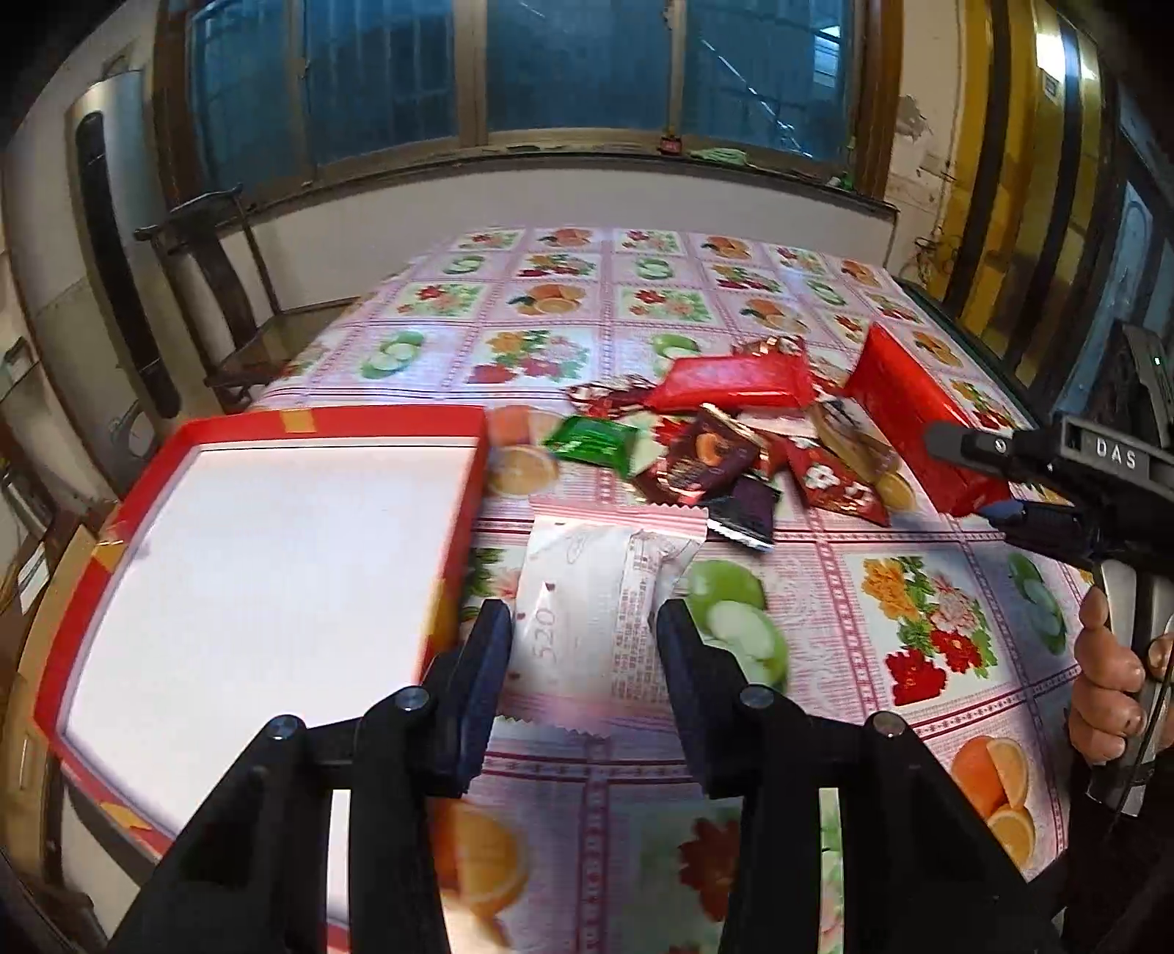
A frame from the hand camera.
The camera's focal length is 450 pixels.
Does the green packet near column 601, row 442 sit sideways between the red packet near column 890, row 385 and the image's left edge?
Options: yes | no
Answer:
yes
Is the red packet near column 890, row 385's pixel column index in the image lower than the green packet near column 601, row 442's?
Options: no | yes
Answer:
no
